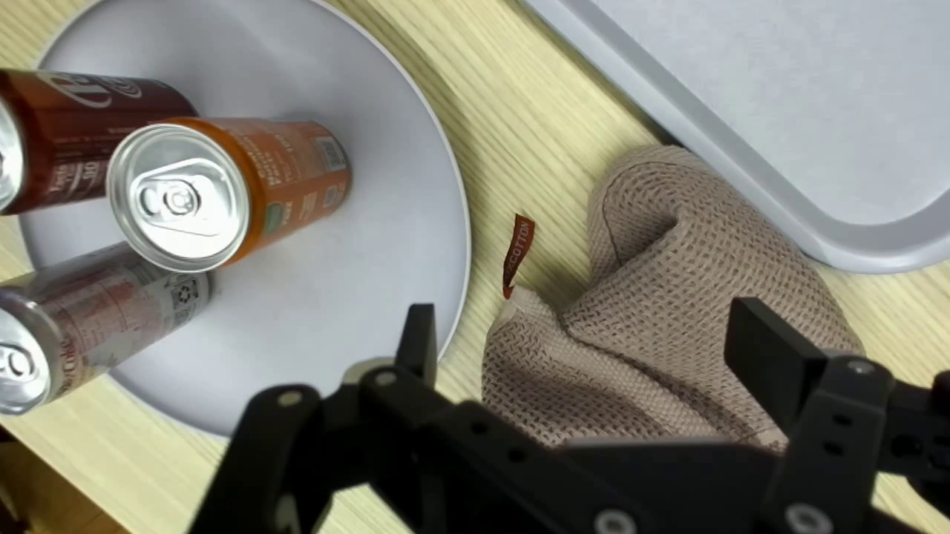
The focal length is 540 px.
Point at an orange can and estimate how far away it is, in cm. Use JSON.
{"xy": [223, 182], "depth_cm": 19.2}
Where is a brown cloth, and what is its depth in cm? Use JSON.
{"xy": [608, 368], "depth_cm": 26.5}
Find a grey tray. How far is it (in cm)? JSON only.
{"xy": [796, 86], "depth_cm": 25.0}
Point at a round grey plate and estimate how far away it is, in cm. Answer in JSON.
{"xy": [272, 58], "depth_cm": 27.9}
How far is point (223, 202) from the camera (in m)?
0.194
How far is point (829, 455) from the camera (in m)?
0.081
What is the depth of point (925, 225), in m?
0.254
